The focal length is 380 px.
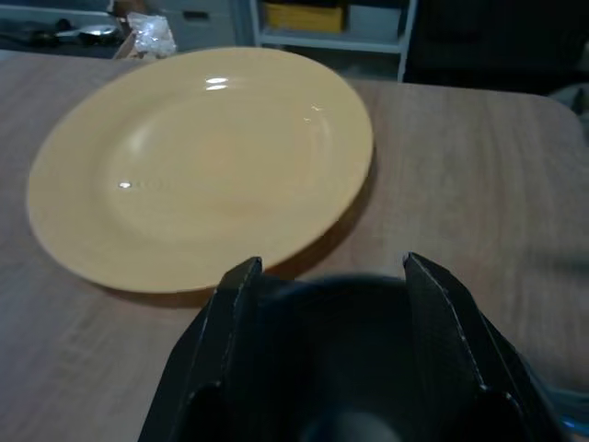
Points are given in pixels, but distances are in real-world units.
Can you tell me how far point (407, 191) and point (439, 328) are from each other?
5.77 inches

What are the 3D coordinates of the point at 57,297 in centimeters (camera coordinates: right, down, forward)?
(-12.0, 3.9, 18.9)

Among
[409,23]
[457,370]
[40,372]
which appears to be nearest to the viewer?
[457,370]

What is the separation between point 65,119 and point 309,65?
0.544ft

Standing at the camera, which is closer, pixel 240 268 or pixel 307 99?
pixel 240 268

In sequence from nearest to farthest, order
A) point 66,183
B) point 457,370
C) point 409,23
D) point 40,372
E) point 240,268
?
point 457,370, point 240,268, point 40,372, point 66,183, point 409,23

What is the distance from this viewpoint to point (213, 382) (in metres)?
0.064

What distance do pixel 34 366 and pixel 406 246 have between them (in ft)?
0.607

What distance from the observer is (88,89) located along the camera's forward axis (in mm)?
299

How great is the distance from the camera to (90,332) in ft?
0.580

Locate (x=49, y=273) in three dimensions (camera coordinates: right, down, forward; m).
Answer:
(-0.130, 0.029, 0.199)

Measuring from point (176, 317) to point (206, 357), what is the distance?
11.8 cm

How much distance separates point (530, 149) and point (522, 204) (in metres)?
0.043

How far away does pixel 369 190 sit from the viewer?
0.728 ft

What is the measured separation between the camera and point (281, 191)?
224 mm

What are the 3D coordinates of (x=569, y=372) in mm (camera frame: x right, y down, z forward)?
(117, 66, 164)

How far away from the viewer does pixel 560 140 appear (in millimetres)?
231

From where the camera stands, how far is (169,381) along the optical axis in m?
0.067

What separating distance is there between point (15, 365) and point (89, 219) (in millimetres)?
77

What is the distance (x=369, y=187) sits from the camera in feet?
0.733

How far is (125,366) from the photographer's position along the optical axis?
0.166 m

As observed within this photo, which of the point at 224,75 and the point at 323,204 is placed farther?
the point at 224,75
